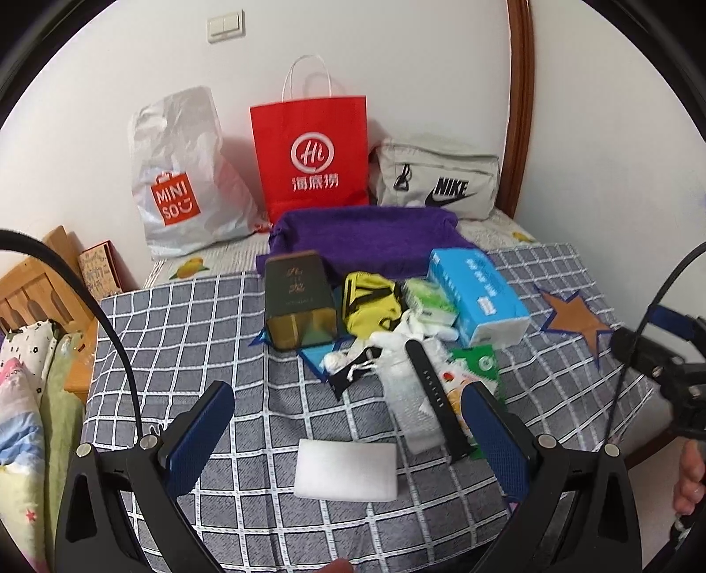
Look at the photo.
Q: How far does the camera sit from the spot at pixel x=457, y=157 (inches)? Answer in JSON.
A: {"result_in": 21.1}
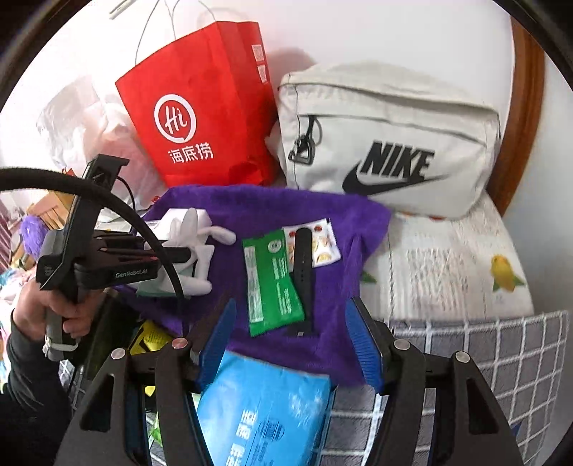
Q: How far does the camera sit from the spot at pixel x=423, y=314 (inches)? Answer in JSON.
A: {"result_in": 7.6}
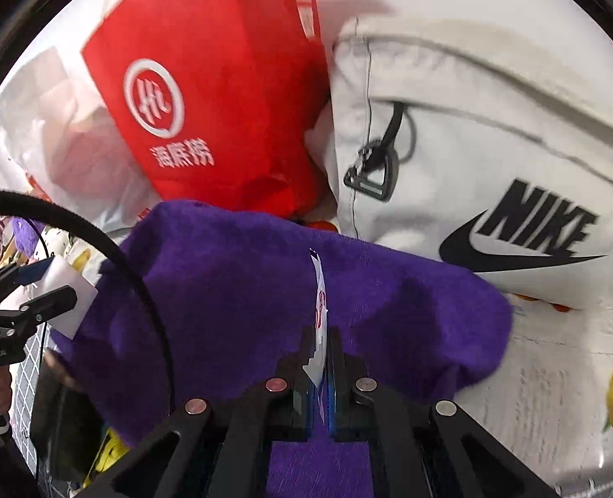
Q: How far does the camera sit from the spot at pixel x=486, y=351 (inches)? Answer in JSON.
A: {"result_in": 4.4}
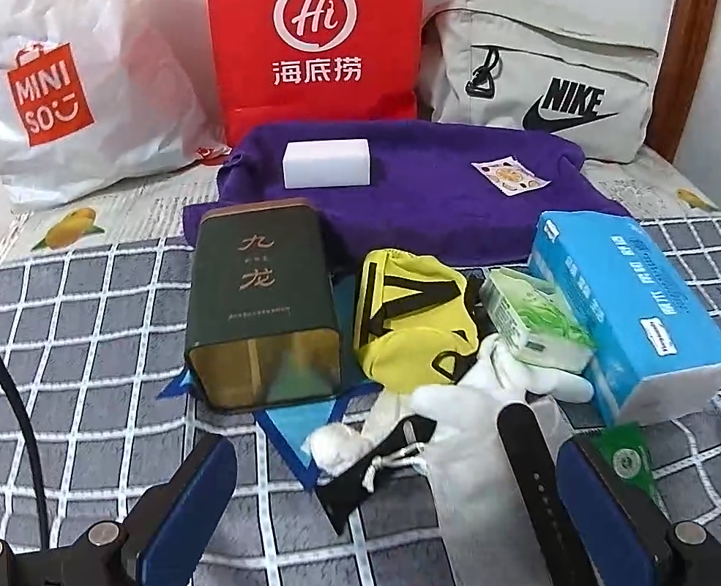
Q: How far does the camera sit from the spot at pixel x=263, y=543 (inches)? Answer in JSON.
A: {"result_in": 7.4}
